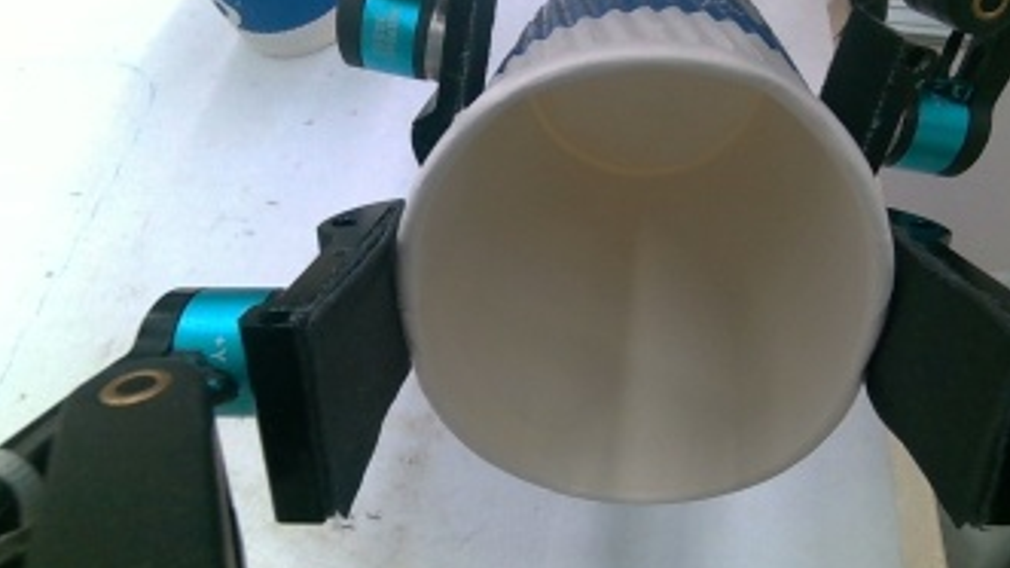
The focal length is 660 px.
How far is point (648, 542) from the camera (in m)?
0.189
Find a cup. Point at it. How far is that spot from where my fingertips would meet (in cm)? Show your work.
Where the fingertips would meet: at (625, 274), depth ≈ 11.2 cm
Cup: at (697, 172), depth ≈ 15.5 cm
Ahead = object depth − fingertip depth = 15.5 − 11.2 = 4.3 cm
Right of the fingertips ≈ 2.1 cm
Down from the fingertips ≈ -2.1 cm
Straight-line distance = √(ahead² + right² + down²) = √(4.3² + 2.1² + (-2.1)²) = 5.2 cm
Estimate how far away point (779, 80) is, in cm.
7.3
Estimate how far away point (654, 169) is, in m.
0.162
